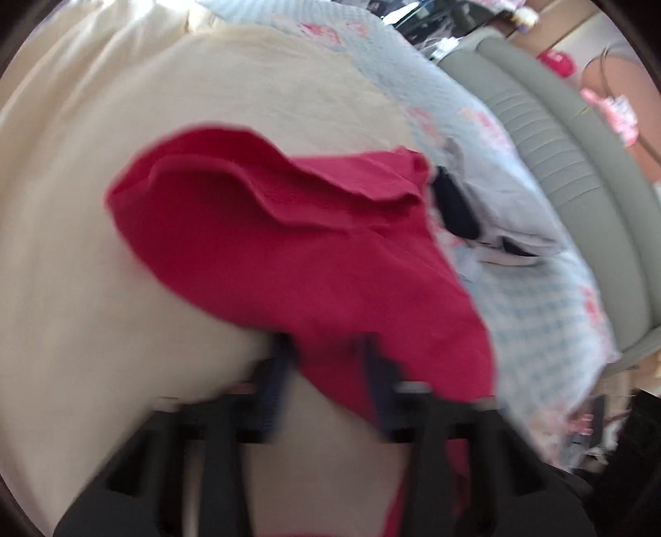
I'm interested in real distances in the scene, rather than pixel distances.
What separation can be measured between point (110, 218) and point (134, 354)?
7.1 cm

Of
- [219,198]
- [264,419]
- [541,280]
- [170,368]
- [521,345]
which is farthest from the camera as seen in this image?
[541,280]

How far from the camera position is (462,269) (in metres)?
0.22

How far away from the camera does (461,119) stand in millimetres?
447

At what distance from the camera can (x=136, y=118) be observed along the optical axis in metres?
0.12

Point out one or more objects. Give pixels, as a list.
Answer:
- grey-green padded headboard (550,136)

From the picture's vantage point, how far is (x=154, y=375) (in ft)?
0.27

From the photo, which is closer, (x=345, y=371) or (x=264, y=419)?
(x=264, y=419)

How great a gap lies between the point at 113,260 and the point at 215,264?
53 millimetres

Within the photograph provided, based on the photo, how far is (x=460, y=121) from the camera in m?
0.44

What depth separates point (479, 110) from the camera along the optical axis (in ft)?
1.74

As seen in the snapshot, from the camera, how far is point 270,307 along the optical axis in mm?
117

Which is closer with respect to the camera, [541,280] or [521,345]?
[521,345]

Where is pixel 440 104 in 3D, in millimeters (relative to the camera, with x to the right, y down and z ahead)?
(268, -394, 448)

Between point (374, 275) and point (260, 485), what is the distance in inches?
4.80

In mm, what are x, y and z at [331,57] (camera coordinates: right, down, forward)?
(14, -417, 356)

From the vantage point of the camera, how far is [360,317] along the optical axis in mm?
126

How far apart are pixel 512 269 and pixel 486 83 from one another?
1011 millimetres
